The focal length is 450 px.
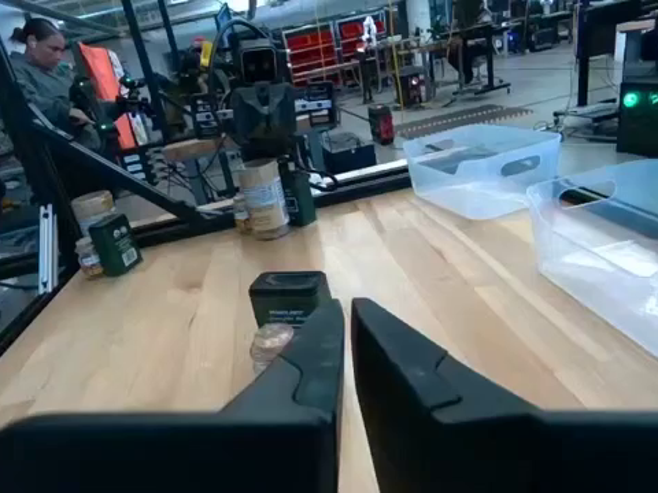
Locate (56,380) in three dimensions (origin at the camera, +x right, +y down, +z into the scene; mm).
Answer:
(-271, 133, 419)

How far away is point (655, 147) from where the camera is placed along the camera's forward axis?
9.909 feet

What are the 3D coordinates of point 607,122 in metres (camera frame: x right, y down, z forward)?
(2.130, -0.950, 3.521)

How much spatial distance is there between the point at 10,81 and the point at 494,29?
15.619ft

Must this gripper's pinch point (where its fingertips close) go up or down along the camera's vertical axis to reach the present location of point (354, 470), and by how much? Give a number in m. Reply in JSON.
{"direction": "down", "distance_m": 0.119}

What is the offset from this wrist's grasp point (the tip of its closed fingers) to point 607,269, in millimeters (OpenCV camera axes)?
(196, -3, 219)

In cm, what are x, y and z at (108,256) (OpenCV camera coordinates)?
(-32.9, 1.5, 63.6)

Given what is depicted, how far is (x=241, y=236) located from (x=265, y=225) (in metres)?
0.066

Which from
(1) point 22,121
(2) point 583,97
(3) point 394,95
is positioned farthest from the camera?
(3) point 394,95

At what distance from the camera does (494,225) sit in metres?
0.557

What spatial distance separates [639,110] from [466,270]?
330.3 centimetres

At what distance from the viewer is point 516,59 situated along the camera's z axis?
5.071 metres

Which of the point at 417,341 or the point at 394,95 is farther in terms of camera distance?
the point at 394,95

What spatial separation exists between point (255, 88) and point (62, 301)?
401mm

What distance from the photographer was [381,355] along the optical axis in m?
0.080

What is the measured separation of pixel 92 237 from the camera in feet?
2.062

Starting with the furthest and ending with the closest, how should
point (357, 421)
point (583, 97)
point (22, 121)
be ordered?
point (583, 97) > point (22, 121) > point (357, 421)

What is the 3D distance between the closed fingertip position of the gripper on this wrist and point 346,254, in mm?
456

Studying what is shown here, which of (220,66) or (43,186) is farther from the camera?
(43,186)

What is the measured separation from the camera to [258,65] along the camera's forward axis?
1.790 feet

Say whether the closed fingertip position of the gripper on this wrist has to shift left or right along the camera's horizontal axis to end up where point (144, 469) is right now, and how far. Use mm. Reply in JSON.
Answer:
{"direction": "left", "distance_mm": 17}

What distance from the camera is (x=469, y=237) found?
538 mm

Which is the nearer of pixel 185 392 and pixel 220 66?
pixel 185 392

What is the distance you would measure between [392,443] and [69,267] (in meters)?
0.781

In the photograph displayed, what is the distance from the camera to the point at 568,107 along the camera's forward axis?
3.655m

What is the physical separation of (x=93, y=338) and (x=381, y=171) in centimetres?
54.6

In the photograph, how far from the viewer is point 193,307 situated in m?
0.508
